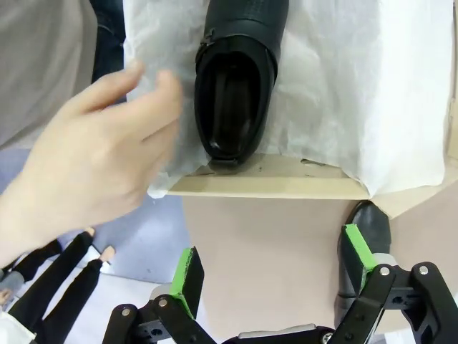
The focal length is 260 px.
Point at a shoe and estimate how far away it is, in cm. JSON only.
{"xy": [237, 59], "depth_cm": 20.9}
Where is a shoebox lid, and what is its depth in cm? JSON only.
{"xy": [269, 175], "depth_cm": 25.5}
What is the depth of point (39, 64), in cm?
27.6
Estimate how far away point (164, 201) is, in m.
1.497
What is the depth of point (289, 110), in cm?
30.9
